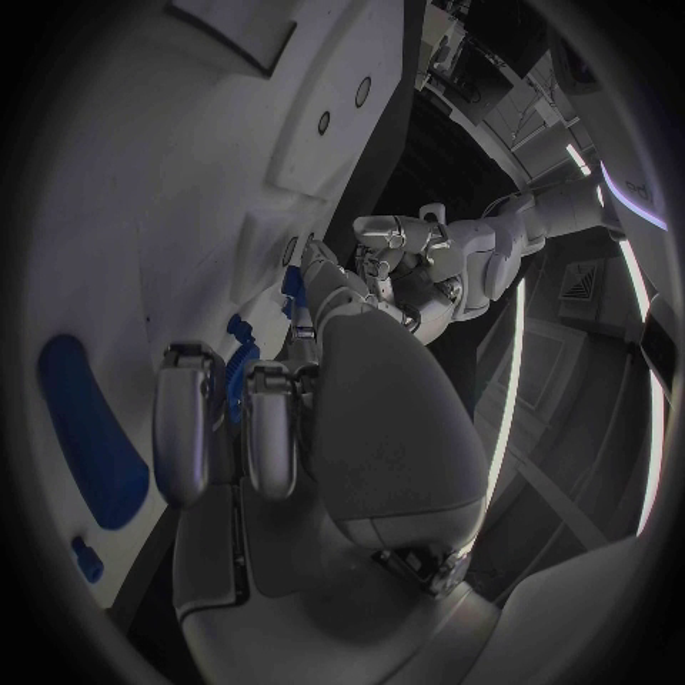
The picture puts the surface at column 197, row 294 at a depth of 3 in.
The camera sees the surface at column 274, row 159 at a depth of 3 in.
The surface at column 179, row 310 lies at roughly 3 in from the camera.
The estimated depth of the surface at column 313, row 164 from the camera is 4 in.
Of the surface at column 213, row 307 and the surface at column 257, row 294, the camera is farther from the surface at column 257, row 294.
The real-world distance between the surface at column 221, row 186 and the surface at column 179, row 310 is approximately 2 in.
